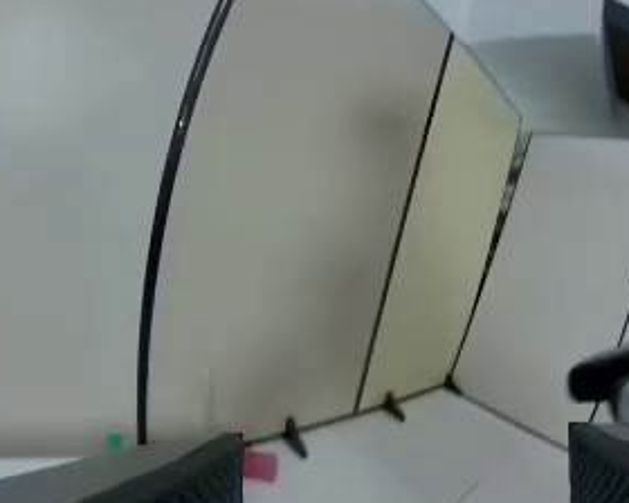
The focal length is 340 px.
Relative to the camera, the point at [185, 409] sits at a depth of 101.2 centimeters.
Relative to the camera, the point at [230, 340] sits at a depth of 106.3 centimeters.
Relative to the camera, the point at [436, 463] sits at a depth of 119.7 centimeters.
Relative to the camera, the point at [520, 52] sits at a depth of 207.6 centimeters.
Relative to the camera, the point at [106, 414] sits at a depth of 87.1 centimeters.
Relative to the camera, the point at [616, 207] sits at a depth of 140.3 centimeters.
